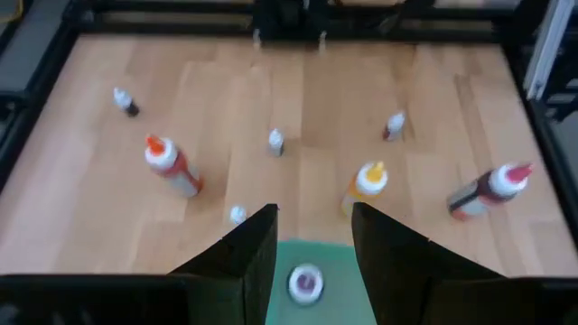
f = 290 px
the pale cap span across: 3.7 centimeters
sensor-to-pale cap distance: 30.5 centimeters
